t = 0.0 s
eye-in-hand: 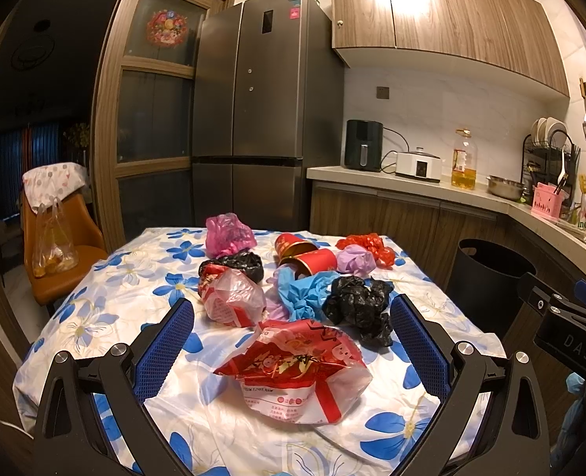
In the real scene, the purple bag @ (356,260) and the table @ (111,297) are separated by 44.8 cm, point to point.
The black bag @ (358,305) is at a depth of 29.6 cm.
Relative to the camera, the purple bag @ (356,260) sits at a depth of 44.2 cm.
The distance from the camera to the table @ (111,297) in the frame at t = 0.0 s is 30.3 cm.
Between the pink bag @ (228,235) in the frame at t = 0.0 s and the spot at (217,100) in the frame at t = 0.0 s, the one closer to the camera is the pink bag @ (228,235) in the frame at t = 0.0 s.
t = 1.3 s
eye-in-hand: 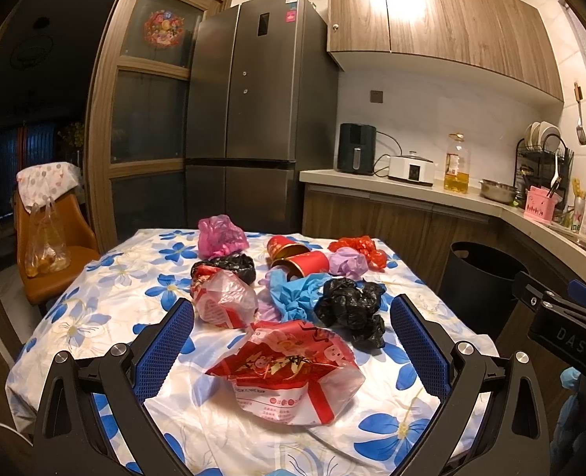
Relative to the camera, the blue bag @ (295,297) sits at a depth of 32.7 cm.
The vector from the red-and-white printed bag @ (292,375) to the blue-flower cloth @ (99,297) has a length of 33.2 cm.
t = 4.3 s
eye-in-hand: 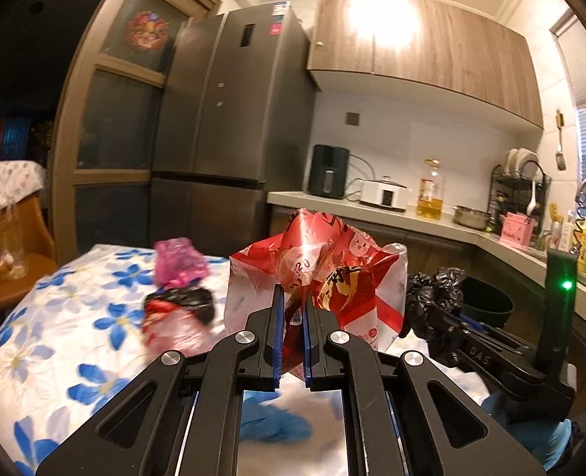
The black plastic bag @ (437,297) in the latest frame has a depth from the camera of 21.9 cm.
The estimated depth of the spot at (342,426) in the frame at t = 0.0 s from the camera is 18.8 cm.
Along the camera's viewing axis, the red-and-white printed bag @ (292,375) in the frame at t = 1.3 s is 19.8 cm out.
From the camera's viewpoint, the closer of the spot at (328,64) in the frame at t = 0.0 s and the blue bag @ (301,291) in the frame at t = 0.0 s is the blue bag @ (301,291) in the frame at t = 0.0 s.
